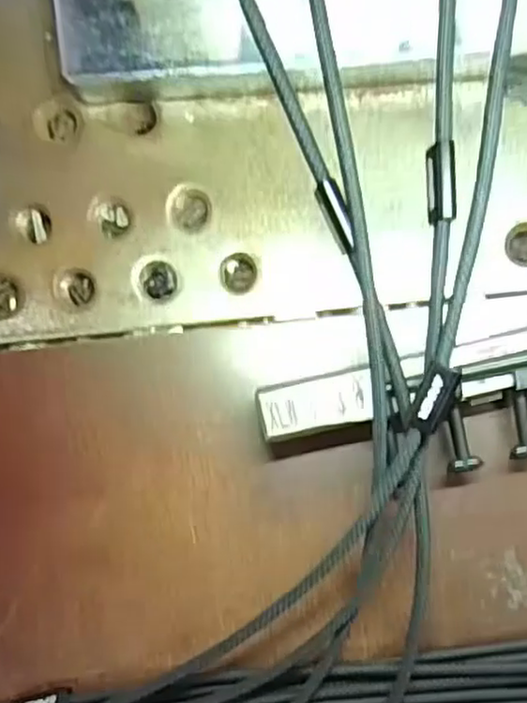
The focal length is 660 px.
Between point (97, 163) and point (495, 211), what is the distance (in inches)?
5.09

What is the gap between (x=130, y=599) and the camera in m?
0.218

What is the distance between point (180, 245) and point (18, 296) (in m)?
0.055

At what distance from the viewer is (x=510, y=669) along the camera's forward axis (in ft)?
0.658

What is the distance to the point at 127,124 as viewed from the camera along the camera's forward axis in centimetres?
23.8

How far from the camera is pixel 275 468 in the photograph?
0.215m

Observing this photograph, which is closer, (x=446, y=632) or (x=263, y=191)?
(x=446, y=632)

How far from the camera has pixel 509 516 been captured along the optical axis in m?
0.209

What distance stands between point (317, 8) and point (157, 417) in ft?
0.398

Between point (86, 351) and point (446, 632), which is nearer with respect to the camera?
point (446, 632)

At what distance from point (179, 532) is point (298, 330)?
0.078 meters

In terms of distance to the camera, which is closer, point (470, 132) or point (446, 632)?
point (446, 632)

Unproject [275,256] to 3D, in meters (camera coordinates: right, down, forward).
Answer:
(0.005, -0.029, 0.227)

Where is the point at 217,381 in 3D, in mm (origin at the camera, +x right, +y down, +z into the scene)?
(-15, 11, 222)

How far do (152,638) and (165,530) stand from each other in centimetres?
3.8

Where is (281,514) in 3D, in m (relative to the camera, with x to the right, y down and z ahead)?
(0.006, 0.054, 0.215)

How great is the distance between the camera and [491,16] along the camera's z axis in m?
0.242

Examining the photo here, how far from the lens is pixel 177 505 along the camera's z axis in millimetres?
218

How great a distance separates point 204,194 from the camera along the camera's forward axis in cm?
23.1

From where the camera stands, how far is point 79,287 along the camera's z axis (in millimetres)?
233

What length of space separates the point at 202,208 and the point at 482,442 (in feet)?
0.390
